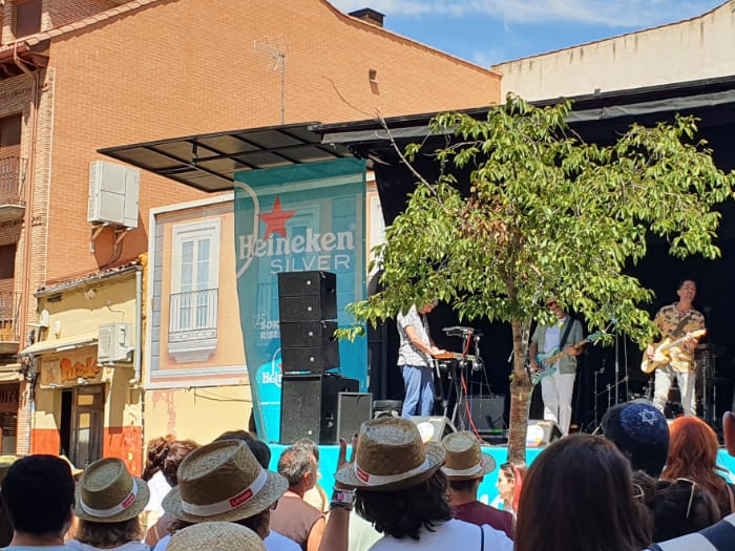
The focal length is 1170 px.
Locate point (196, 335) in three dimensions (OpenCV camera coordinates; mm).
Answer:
(-2982, 1075, 21407)

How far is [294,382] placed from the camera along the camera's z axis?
14.2 m

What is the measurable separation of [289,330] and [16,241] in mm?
13920

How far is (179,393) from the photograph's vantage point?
21459 mm

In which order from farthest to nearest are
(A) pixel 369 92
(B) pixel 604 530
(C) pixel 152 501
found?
(A) pixel 369 92 > (C) pixel 152 501 > (B) pixel 604 530

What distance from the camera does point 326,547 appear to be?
4128 mm

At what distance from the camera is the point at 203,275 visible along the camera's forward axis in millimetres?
21720

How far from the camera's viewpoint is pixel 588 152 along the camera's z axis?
11883mm

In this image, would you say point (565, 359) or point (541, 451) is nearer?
point (541, 451)

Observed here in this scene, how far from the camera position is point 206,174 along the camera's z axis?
17.5 m

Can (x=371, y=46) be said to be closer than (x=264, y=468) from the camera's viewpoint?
No

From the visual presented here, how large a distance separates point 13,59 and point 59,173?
2502mm

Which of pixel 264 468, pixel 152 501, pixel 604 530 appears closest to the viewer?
pixel 604 530

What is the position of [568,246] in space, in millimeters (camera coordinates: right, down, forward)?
(1945, -286, 11235)

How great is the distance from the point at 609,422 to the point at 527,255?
24.7 ft

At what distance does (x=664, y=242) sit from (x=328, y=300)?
4.80m

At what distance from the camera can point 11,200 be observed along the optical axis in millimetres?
26194

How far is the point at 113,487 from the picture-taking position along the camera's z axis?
4.18m

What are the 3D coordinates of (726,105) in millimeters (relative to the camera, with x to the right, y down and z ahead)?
(4017, -1917, 12867)

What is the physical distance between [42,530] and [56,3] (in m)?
26.2

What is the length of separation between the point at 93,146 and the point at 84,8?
450 cm

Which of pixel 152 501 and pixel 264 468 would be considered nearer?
pixel 264 468

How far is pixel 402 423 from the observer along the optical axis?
343 centimetres
